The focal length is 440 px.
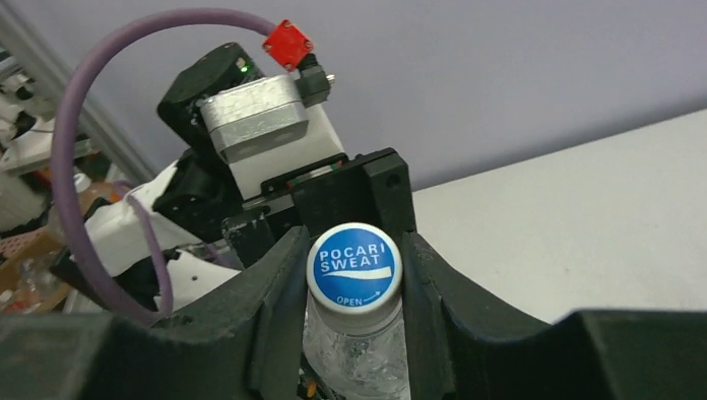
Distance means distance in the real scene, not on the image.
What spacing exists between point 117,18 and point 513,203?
0.63 metres

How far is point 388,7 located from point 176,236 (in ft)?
1.24

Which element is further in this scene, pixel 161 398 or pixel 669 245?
pixel 669 245

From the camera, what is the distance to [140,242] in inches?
16.76

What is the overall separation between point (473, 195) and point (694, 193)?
13.05 inches

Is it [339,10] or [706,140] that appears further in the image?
[706,140]

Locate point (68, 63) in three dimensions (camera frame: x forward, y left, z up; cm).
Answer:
(55.7, 36.2, 17.4)

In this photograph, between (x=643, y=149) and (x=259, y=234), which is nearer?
(x=259, y=234)

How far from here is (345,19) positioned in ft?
1.84

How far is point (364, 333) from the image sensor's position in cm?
14.3

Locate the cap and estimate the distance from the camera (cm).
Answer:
(352, 265), 13.3 cm

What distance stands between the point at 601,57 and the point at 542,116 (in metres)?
0.12

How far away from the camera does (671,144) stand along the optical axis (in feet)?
2.37

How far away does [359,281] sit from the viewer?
0.430 ft

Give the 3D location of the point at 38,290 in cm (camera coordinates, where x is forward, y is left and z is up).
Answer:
(115.8, 81.7, -23.5)

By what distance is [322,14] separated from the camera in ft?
1.81

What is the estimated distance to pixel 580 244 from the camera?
65.7 centimetres

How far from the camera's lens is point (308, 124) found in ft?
0.67
